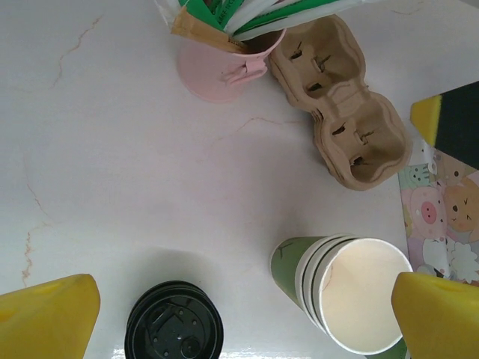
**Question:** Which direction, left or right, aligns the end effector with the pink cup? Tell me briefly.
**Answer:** Left, that's it.

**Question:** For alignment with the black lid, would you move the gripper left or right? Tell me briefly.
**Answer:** From what I can see, left.

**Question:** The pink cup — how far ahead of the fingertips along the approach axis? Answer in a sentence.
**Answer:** That'd be 235 mm.

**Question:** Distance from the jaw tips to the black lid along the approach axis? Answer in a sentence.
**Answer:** It's 128 mm.

